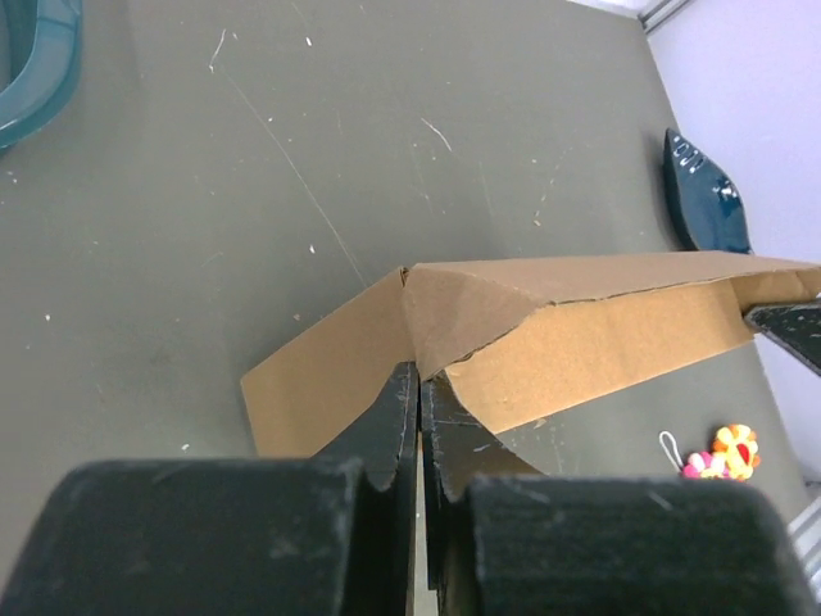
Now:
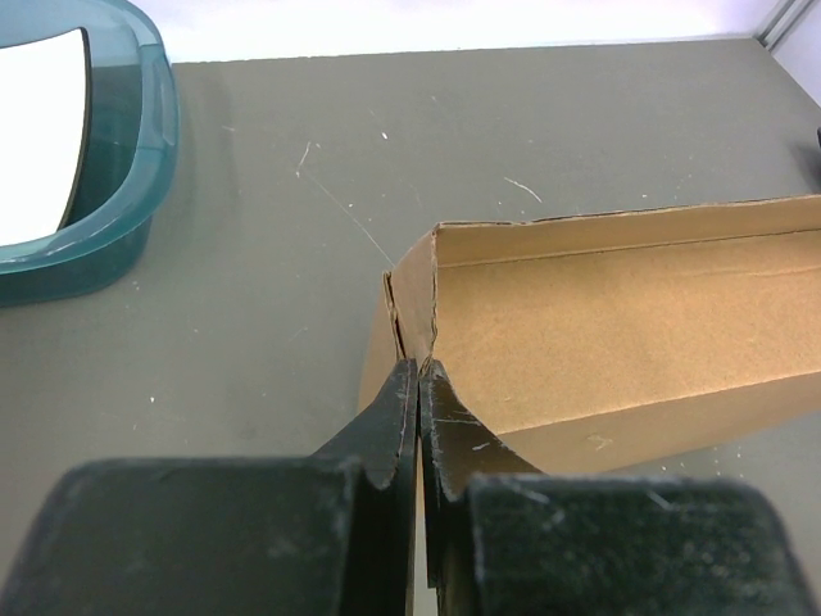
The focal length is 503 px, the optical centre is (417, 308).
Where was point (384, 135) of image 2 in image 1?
[308, 40]
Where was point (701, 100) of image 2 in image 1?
[591, 74]
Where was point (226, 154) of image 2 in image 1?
[121, 21]
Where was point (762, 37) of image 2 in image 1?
[644, 20]
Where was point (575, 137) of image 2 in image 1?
[487, 88]
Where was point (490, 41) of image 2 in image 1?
out of view
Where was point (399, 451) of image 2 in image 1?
on the gripper
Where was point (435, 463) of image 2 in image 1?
on the gripper
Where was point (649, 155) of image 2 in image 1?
[544, 121]
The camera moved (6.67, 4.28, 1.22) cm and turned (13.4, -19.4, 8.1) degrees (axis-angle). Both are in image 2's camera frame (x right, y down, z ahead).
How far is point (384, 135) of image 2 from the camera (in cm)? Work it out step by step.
Match in image 1: (308, 40)
Lens distortion: small
With the camera's turn undone = (308, 40) rotated by (-13.4, 19.4, -8.1) degrees = (457, 186)
Disparity in x = 457 − 384 = 73 px
Pixels from centre = 457 − 417 = 40 px
Depth = (focal length × move right − pixels from centre × move ahead) / disparity = (503 × 6.67 − 40 × 1.22) / 73 = (3355.01 − 48.8) / 73 = 3306.21 / 73 = 45.3 cm
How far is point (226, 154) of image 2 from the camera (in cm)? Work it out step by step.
Match in image 1: (121, 21)
Lens distortion: small
With the camera's turn undone = (121, 21) rotated by (-13.4, 19.4, -8.1) degrees = (311, 210)
Disparity in x = 311 − 226 = 85 px
Pixels from centre = 311 − 417 = -106 px
Depth = (focal length × move right − pixels from centre × move ahead) / disparity = (503 × 6.67 − (-106) × 1.22) / 85 = (3355.01 − (-129.32)) / 85 = 3484.33 / 85 = 41.0 cm
